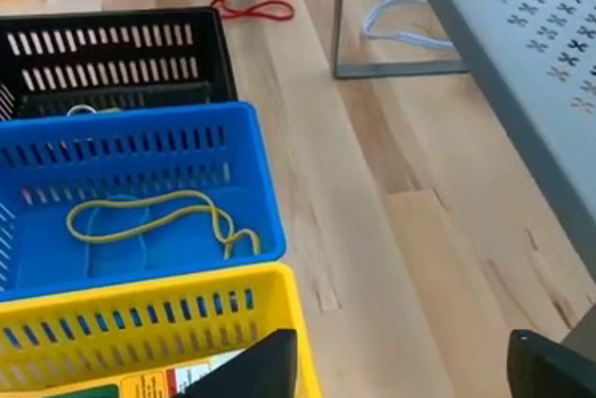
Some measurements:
If this photo were printed on thin paper and viewed from the front, which side would the black basket located at (131, 59) be on, left or right?
Options: left | right
left
If a printed copy of the photo were rotated by 180 degrees twice, where would the blue basket located at (21, 168) be, right or left?
Options: left | right
left
